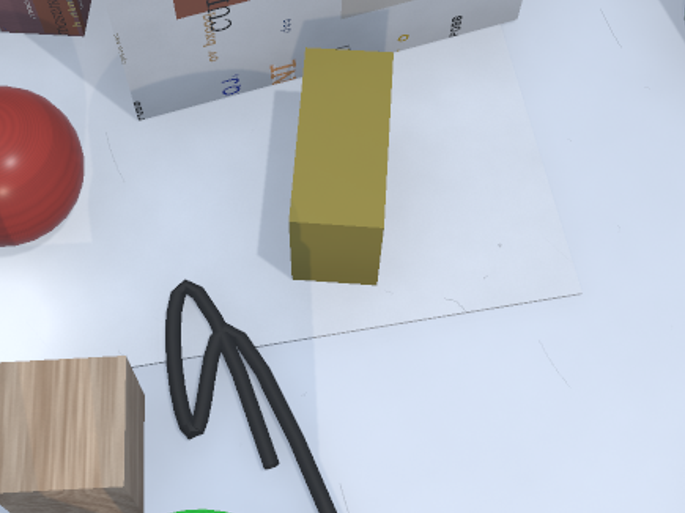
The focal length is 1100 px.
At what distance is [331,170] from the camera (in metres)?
0.42

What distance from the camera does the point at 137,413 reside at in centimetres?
41.9

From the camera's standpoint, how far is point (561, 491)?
0.43 m

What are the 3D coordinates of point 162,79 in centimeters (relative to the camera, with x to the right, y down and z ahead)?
(-7.7, -7.6, 46.8)

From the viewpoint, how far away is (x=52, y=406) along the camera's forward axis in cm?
38.8

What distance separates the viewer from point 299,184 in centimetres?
41.7

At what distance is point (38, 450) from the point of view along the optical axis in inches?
15.03

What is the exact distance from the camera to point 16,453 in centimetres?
38.1

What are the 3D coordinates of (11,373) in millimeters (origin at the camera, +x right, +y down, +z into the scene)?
(-120, 43, 393)

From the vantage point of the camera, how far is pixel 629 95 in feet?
1.65

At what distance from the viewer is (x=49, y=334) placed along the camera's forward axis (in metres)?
0.45
